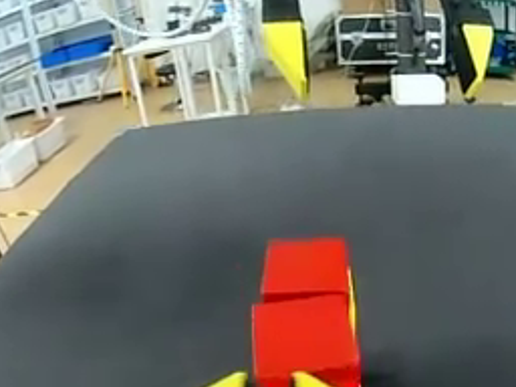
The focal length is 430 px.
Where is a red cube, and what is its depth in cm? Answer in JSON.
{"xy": [301, 333], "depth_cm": 12.4}
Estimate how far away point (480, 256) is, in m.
0.319
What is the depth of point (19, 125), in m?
3.812
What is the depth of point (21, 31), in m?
3.787
